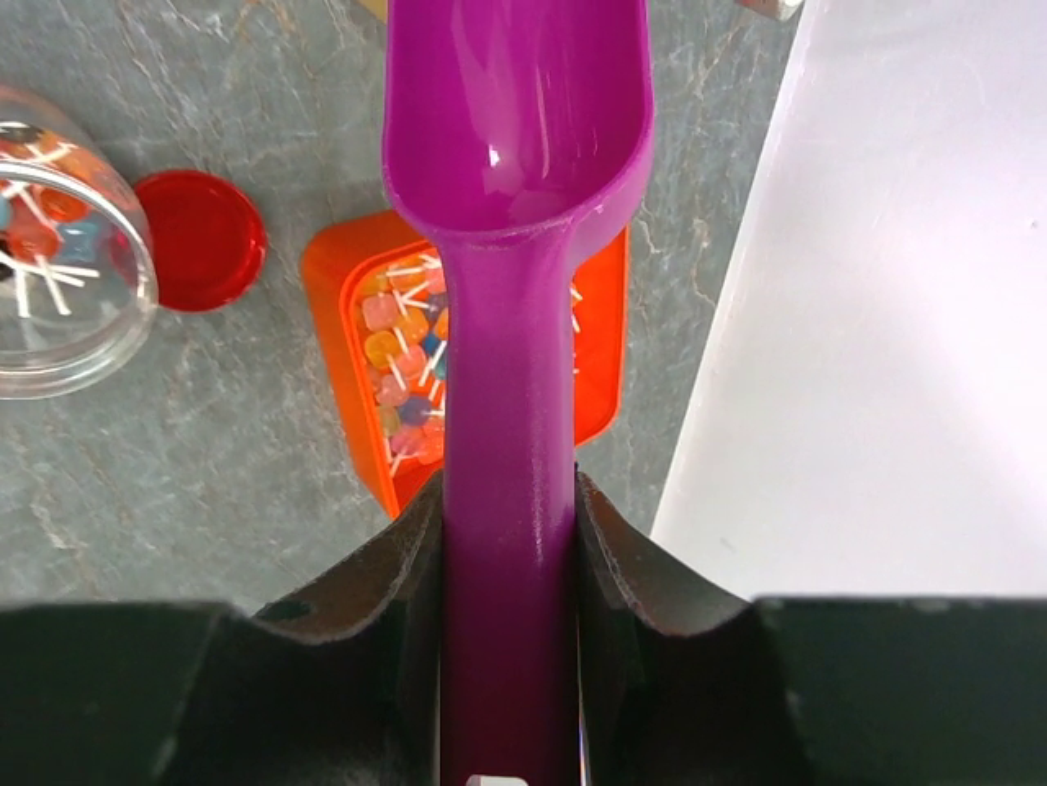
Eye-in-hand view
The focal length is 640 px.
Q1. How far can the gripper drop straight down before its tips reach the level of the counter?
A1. 234 mm

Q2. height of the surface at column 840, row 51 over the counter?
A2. 31 mm

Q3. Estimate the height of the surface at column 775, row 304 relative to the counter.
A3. 46 mm

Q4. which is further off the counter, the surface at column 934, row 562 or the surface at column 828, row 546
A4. the surface at column 934, row 562

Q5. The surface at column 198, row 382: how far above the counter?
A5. 0 mm

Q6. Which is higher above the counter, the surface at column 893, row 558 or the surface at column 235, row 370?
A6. the surface at column 893, row 558

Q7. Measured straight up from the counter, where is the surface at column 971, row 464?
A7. 234 mm

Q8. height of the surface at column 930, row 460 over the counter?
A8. 209 mm

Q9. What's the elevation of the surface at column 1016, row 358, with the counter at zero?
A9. 226 mm

